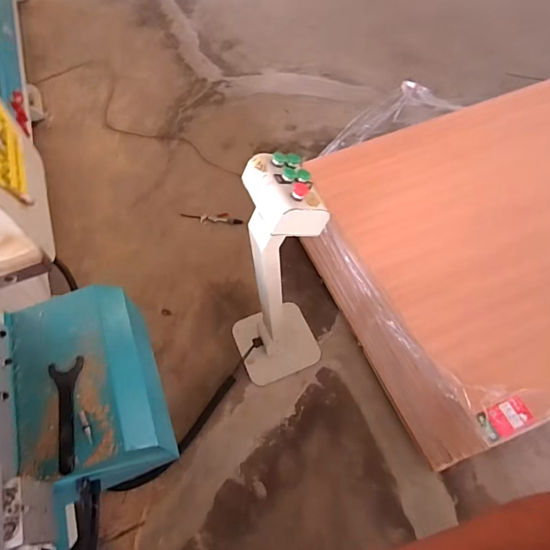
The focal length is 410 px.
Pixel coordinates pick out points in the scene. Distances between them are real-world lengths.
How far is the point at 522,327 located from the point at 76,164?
232.3 centimetres

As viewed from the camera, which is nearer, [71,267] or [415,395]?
[415,395]

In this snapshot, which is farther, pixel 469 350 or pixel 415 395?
pixel 469 350

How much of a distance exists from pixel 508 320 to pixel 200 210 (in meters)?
1.496

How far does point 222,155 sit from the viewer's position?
2.281m

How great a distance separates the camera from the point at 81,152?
2.331 meters

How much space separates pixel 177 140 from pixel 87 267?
3.024ft

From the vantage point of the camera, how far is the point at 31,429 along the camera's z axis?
826 millimetres

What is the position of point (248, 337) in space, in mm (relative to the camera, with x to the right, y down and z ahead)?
(-111, 262, 1719)

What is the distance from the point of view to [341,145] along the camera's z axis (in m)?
2.311

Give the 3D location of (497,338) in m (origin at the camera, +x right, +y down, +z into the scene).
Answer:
(0.877, 0.252, 1.618)

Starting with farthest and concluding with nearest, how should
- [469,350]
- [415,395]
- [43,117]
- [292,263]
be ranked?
[43,117] → [292,263] → [469,350] → [415,395]

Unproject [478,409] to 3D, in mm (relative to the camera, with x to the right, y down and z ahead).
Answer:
(601, 398, 1214)

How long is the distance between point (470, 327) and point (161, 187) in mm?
1672

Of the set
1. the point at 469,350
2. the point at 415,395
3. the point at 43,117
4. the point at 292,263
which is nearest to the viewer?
the point at 415,395

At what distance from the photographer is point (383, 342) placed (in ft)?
4.958

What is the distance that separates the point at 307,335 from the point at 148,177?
1.283m

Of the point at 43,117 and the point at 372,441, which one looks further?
the point at 43,117

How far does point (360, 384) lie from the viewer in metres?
1.644

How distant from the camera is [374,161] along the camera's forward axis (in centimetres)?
194.9

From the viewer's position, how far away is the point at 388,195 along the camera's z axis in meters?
1.918

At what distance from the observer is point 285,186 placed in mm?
933

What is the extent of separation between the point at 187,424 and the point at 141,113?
1930mm
